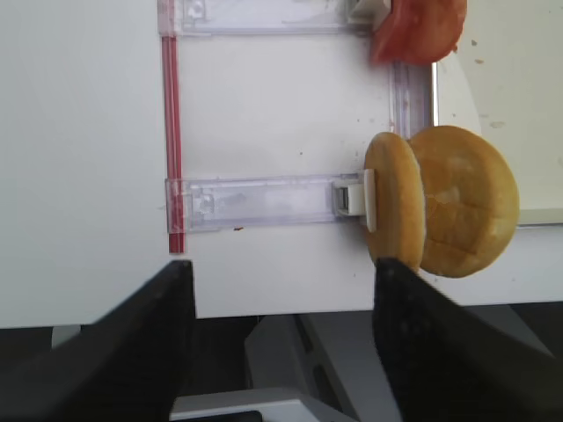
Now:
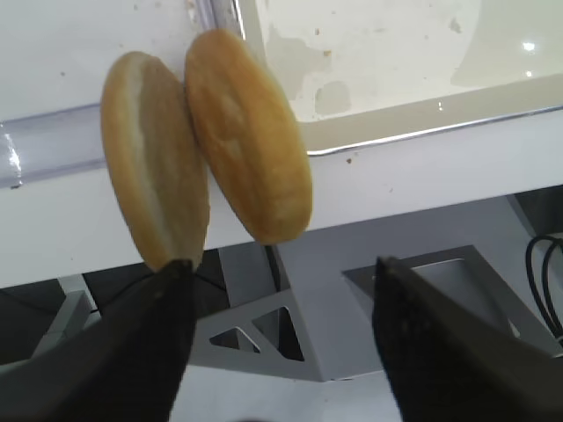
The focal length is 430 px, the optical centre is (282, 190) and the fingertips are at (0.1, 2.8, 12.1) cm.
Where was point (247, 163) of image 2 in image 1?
[463, 200]
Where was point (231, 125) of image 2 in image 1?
[456, 174]
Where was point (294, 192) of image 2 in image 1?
[509, 215]
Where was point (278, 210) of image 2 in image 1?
[494, 227]
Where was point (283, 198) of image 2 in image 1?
[502, 217]
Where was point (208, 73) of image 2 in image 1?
[434, 149]
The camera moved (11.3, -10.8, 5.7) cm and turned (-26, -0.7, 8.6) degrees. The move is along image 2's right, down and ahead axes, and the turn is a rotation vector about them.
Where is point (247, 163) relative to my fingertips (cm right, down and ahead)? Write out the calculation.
In image 1: (463, 200)
Lens distortion: small
Without the rotation = (463, 200) rotated by (26, 0.7, -8.6) degrees = (474, -40)
Disparity in x = 474 - 247 = 227 px
Pixels from centre = 474 - 282 = 192 px
Depth = (focal length * move right - pixels from centre * move ahead) / disparity = (430 * 11.3 - 192 * 5.7) / 227 = (4859 - 1094.4) / 227 = 3764.6 / 227 = 16.6 cm
Right of the camera = (x - centre x) * depth / focal length = (247 - 282) * 16.6 / 430 = -1.4 cm
Down from the camera = (y - centre y) * depth / focal length = (163 - 190) * 16.6 / 430 = -1.0 cm
From the fingertips = (right, down, depth) - fingertips = (-1.4, -1.0, 16.6) - (0.1, 2.8, 12.1) = (-1.5, -3.8, 4.5) cm
Would the fingertips close on that exact spot? no
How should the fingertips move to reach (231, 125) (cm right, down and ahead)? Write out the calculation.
In image 1: (456, 174)
Lens distortion: small
Without the rotation = (456, 174) rotated by (26, 0.7, -8.6) degrees = (468, -73)
Disparity in x = 468 - 231 = 237 px
Pixels from centre = 468 - 282 = 186 px
Depth = (focal length * move right - pixels from centre * move ahead) / disparity = (430 * 11.3 - 186 * 5.7) / 237 = (4859 - 1060.2) / 237 = 3798.8 / 237 = 16.0 cm
Right of the camera = (x - centre x) * depth / focal length = (231 - 282) * 16.0 / 430 = -1.9 cm
Down from the camera = (y - centre y) * depth / focal length = (125 - 190) * 16.0 / 430 = -2.4 cm
From the fingertips = (right, down, depth) - fingertips = (-1.9, -2.4, 16.0) - (0.1, 2.8, 12.1) = (-2.0, -5.2, 3.9) cm
Would the fingertips close on that exact spot? no
